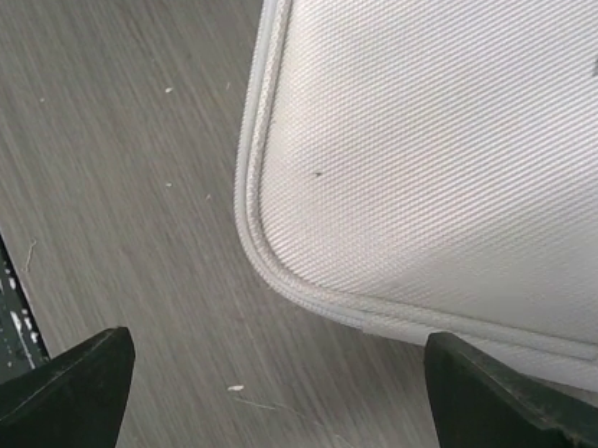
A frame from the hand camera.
**Question:** From this vantage point, how far off is the spot at pixel (2, 192) in centimeters? A rough figure will do. Return JSON.
**Answer:** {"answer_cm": 32}

**Question:** Which has the larger distance to the camera, the spot at pixel (152, 313) or the spot at pixel (366, 62)? Return JSON.
**Answer:** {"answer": "spot at pixel (152, 313)"}

**Question:** How far into the scene is the spot at pixel (467, 79), counting from the camera in centimeters? A rough figure will do. Return JSON.
**Answer:** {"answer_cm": 18}

**Question:** What's the as-the-crow-flies distance from the spot at pixel (2, 192) to the spot at pixel (366, 62) in centimeters? A rough figure will do. Return JSON.
**Answer:** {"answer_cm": 24}

**Question:** In this picture, how far from the camera is the spot at pixel (431, 307) in centimeters? A rough figure will do. Return JSON.
**Answer:** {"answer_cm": 18}

**Question:** The spot at pixel (347, 56) vs the spot at pixel (7, 368): is the first one farther from the camera? Return JSON.
**Answer:** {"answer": false}

